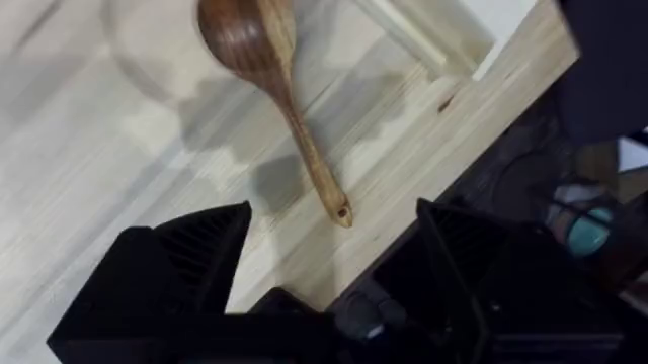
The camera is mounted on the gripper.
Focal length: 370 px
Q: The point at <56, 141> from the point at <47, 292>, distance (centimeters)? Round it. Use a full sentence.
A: As the crow flies, the point at <56, 141> to the point at <47, 292> is 13 cm.
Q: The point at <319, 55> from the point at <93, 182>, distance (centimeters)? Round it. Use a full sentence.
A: As the crow flies, the point at <319, 55> to the point at <93, 182> is 21 cm.
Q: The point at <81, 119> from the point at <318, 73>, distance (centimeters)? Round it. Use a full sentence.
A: As the crow flies, the point at <81, 119> to the point at <318, 73> is 18 cm.
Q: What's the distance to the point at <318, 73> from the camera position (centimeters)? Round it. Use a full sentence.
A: In camera coordinates, the point at <318, 73> has a depth of 32 cm.
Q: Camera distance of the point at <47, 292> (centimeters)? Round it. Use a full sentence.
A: In camera coordinates, the point at <47, 292> has a depth of 30 cm.
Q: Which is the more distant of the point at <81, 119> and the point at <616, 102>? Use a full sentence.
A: Comparing the point at <81, 119> with the point at <616, 102>, the object at greater depth is the point at <616, 102>.
